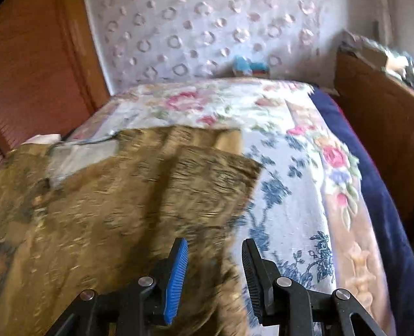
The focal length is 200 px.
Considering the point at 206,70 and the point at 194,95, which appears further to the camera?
the point at 206,70

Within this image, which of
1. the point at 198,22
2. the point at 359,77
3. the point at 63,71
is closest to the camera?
the point at 63,71

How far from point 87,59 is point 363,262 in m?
2.371

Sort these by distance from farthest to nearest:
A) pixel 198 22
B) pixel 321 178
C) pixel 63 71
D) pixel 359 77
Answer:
pixel 198 22, pixel 359 77, pixel 63 71, pixel 321 178

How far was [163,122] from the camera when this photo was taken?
90.5 cm

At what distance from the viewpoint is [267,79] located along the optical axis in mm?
1528

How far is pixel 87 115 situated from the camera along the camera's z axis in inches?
44.71

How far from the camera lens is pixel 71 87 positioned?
3.135ft

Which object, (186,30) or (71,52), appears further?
(186,30)

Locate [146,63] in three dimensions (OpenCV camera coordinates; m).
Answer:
(-0.619, -1.086, 1.811)

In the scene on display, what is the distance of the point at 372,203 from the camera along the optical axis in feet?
1.475

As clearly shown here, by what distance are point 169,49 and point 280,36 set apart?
102.7 cm

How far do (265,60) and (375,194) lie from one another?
1616 millimetres

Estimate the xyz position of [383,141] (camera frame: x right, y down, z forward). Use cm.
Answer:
(114.3, -22.9, 94.3)

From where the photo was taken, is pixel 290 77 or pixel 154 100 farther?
pixel 290 77

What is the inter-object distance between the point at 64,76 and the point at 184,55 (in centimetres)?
116.5

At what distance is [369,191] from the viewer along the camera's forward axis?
484mm

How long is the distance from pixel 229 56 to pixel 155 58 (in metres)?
0.717

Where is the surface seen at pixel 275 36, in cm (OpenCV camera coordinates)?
(59.5, -122.1, 148.8)

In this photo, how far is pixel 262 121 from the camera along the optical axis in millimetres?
816

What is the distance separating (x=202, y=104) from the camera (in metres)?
1.003

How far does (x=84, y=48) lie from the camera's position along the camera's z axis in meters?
1.463

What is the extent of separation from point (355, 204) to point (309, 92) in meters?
0.853
